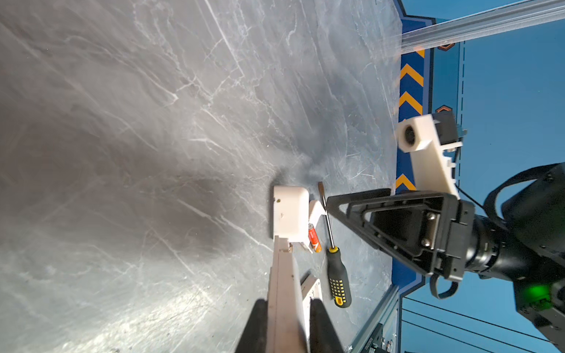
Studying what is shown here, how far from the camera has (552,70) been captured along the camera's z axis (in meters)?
0.579

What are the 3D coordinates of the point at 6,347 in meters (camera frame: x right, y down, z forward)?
(-0.124, 0.072, 0.114)

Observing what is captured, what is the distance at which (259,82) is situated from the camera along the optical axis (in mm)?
234

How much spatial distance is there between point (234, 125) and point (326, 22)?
0.730 feet

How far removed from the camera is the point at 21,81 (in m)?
0.113

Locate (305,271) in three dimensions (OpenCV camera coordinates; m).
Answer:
(0.031, 0.115, 0.321)

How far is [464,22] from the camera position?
66.1 centimetres

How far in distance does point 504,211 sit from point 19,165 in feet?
1.171

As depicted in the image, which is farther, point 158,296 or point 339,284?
point 339,284

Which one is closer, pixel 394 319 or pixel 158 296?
pixel 158 296

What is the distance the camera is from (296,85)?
284 millimetres

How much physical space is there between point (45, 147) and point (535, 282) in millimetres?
385

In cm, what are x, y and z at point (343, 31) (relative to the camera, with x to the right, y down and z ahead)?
(9.4, -21.1, 37.5)

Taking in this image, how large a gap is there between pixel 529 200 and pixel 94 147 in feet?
1.090

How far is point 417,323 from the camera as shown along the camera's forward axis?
0.774 metres

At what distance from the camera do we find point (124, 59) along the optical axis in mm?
144

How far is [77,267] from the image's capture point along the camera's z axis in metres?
0.132

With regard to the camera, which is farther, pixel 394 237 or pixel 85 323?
pixel 394 237

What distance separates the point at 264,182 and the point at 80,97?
15.3cm

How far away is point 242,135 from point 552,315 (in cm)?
31.4

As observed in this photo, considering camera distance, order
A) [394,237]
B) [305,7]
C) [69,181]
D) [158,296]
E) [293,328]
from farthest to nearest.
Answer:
[305,7], [394,237], [158,296], [69,181], [293,328]

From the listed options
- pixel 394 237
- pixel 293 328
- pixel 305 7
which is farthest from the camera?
pixel 305 7

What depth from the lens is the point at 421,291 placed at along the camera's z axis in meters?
0.763
